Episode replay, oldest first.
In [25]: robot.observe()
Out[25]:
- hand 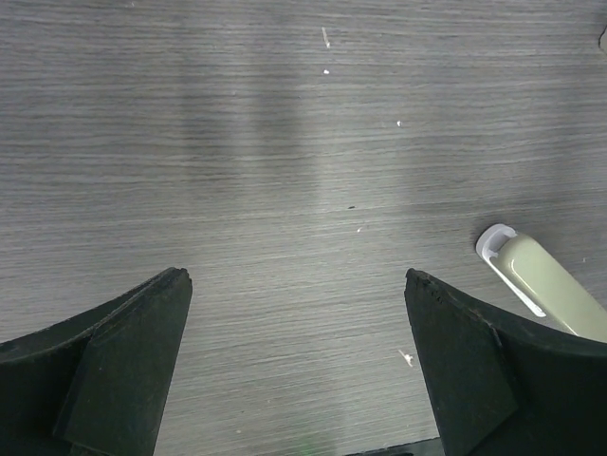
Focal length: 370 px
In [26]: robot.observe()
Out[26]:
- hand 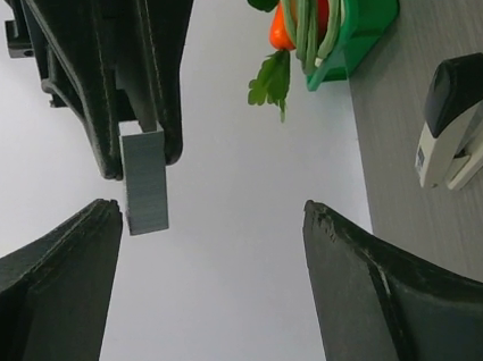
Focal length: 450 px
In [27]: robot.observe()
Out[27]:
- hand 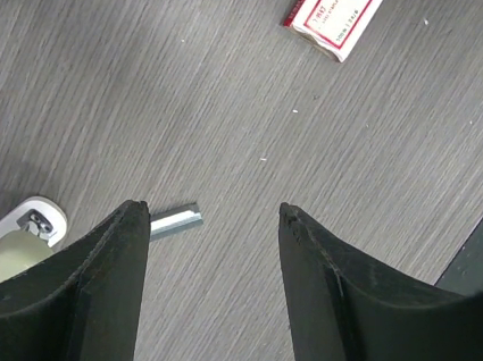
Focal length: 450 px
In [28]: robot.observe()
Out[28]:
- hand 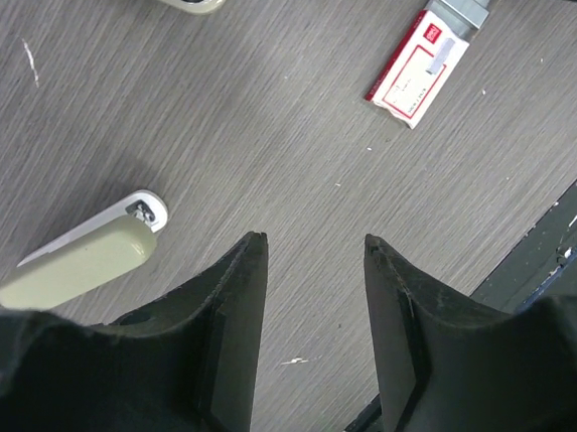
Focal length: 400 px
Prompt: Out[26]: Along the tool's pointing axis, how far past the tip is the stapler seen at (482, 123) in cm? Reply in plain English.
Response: 13.4 centimetres ahead.

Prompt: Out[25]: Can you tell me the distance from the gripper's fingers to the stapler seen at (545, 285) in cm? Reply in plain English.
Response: The fingertips are 19.1 centimetres from the stapler seen at (545, 285).

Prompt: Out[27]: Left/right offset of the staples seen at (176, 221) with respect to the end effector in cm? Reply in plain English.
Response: Approximately 2.3 centimetres left.

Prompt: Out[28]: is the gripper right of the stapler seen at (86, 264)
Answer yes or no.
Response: Yes

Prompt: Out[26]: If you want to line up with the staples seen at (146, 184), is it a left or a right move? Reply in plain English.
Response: My answer: left.

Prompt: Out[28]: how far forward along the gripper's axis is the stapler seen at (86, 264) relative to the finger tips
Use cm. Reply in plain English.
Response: Estimated 3.1 centimetres.

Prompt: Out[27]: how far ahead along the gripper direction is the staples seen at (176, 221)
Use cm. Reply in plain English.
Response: About 6.2 centimetres along the axis.

